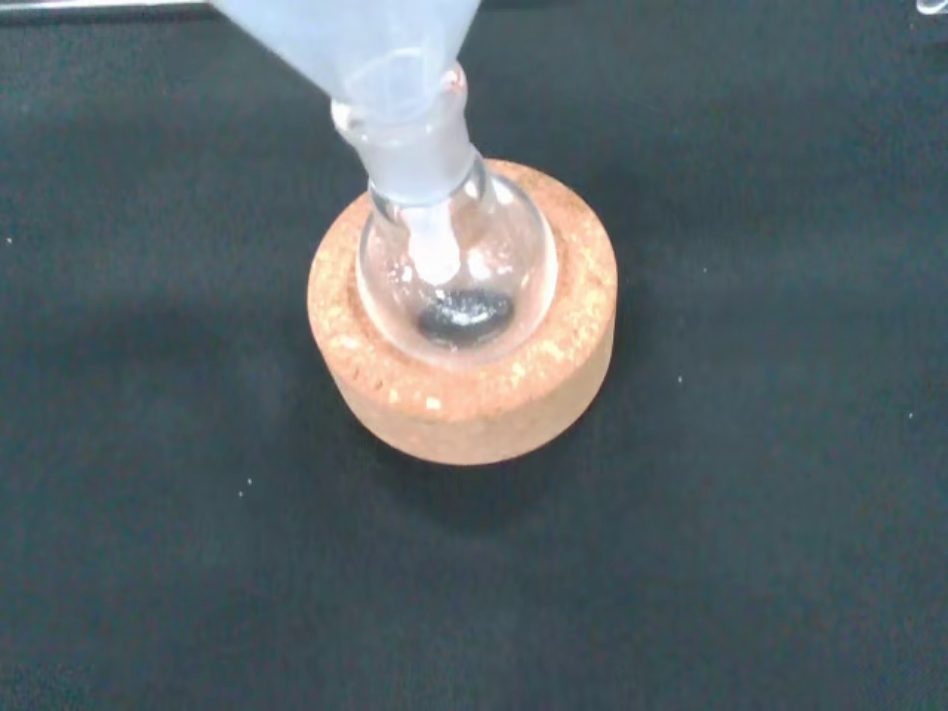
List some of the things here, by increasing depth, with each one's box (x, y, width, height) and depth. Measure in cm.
cork ring stand: [308, 160, 310, 305], 21.5 cm
clear glass round-bottom flask: [333, 65, 224, 304], 21.6 cm

